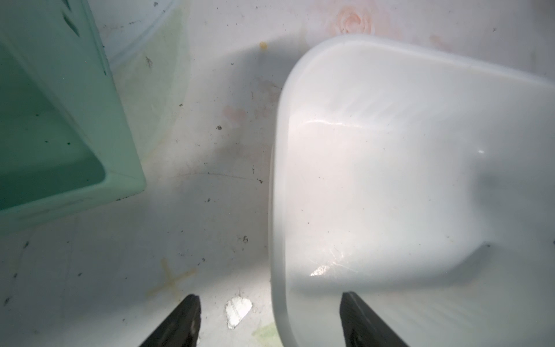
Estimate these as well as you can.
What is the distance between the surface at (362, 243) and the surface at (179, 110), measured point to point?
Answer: 17.4cm
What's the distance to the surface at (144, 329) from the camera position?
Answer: 12.9cm
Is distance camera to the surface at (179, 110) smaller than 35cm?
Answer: Yes
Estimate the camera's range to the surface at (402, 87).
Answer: 14.3cm
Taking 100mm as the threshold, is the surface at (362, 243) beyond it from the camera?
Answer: Yes
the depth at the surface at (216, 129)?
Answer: 14.4cm
